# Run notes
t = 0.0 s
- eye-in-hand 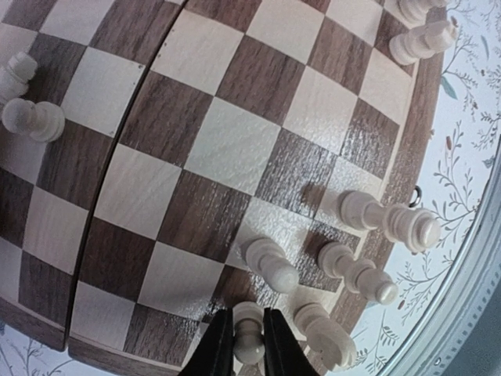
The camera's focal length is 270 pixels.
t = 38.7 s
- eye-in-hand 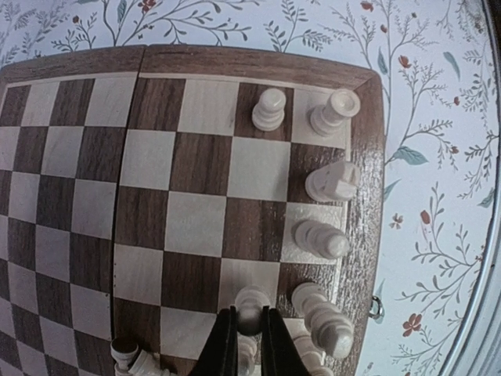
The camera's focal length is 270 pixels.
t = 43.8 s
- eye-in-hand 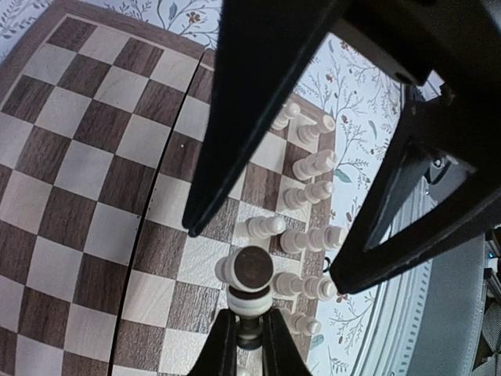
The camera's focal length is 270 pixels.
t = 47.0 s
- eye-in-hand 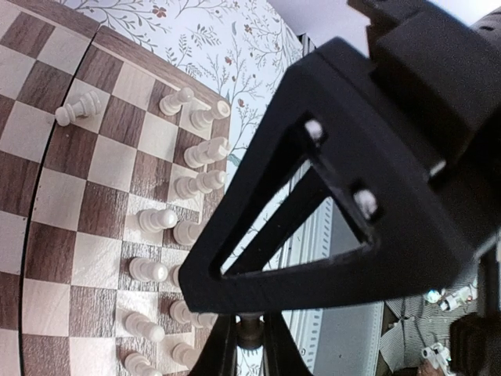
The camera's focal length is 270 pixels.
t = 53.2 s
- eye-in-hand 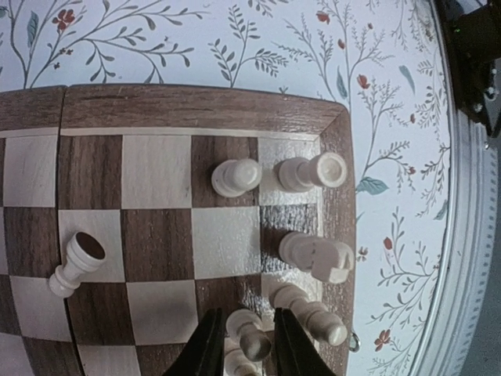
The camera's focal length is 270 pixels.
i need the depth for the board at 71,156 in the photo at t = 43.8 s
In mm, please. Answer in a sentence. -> The depth of the board at 71,156 in the photo at t = 43.8 s is 135 millimeters.
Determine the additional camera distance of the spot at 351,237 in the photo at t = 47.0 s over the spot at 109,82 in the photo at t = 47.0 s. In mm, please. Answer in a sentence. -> The camera's distance to the spot at 351,237 in the photo at t = 47.0 s is greater than its distance to the spot at 109,82 in the photo at t = 47.0 s by 344 millimeters.
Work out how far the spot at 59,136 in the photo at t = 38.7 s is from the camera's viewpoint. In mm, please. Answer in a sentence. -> The depth of the spot at 59,136 in the photo at t = 38.7 s is 132 millimeters.
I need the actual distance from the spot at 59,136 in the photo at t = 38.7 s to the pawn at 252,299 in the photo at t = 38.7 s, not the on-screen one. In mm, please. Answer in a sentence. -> The real-world distance between the spot at 59,136 in the photo at t = 38.7 s and the pawn at 252,299 in the photo at t = 38.7 s is approximately 141 millimeters.
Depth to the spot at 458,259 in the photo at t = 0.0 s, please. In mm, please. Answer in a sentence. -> The photo places the spot at 458,259 in the photo at t = 0.0 s at a depth of 180 millimeters.
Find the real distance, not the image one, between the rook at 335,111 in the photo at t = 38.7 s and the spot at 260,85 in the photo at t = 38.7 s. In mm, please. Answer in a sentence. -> The spot at 260,85 in the photo at t = 38.7 s lies at a distance from the rook at 335,111 in the photo at t = 38.7 s of about 48 millimeters.
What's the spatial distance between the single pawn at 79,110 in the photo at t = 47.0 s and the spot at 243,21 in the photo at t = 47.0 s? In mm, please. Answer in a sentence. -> The direct distance between the single pawn at 79,110 in the photo at t = 47.0 s and the spot at 243,21 in the photo at t = 47.0 s works out to 302 millimeters.
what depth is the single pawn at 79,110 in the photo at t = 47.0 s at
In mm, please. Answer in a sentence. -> The estimated depth of the single pawn at 79,110 in the photo at t = 47.0 s from the camera is 138 millimeters.
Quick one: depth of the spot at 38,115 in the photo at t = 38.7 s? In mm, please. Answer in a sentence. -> The spot at 38,115 in the photo at t = 38.7 s has a depth from the camera of 133 millimeters.
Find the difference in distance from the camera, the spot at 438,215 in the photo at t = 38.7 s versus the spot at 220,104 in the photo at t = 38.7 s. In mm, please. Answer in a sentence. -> The additional distance from the camera to the spot at 438,215 in the photo at t = 38.7 s, beyond the spot at 220,104 in the photo at t = 38.7 s, is 23 millimeters.
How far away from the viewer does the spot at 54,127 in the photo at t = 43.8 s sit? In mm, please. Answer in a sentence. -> The photo places the spot at 54,127 in the photo at t = 43.8 s at a depth of 133 millimeters.
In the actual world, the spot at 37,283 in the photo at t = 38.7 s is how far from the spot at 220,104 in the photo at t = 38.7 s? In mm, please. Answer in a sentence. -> The spot at 37,283 in the photo at t = 38.7 s and the spot at 220,104 in the photo at t = 38.7 s are 158 millimeters apart.
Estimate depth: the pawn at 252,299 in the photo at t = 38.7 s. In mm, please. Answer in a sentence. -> Along the camera's viewing axis, the pawn at 252,299 in the photo at t = 38.7 s is 101 millimeters out.
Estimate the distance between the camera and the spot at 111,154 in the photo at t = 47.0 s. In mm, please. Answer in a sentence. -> The spot at 111,154 in the photo at t = 47.0 s lies at roughly 153 millimeters from the camera.
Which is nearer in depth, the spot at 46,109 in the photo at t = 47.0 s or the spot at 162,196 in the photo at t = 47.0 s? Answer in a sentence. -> Measured from the camera, the closer of the spot at 46,109 in the photo at t = 47.0 s and the spot at 162,196 in the photo at t = 47.0 s is the spot at 46,109 in the photo at t = 47.0 s.
